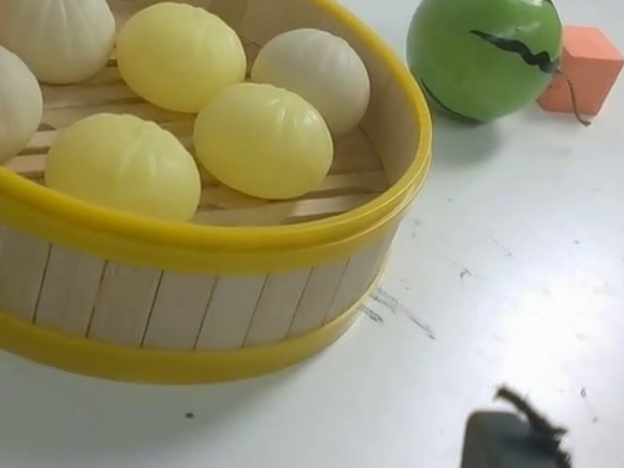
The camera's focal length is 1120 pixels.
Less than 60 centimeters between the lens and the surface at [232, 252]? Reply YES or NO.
YES.

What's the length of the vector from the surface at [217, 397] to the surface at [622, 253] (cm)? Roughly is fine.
24

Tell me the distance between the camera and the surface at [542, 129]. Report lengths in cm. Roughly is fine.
62

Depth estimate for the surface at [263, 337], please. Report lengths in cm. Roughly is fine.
39

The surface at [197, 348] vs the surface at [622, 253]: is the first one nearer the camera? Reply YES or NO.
YES.

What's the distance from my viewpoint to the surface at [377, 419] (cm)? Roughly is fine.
41

